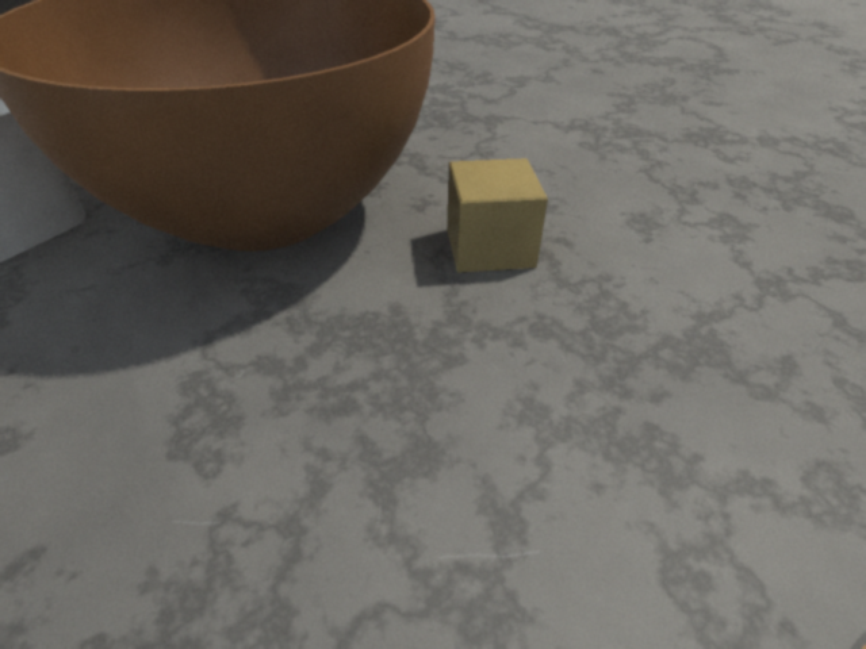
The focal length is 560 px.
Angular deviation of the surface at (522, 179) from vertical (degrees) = 90
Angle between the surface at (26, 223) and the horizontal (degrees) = 90
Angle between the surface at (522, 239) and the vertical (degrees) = 0
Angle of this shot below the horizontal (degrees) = 42
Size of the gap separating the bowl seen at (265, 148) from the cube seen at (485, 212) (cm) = 2
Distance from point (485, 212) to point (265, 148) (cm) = 10
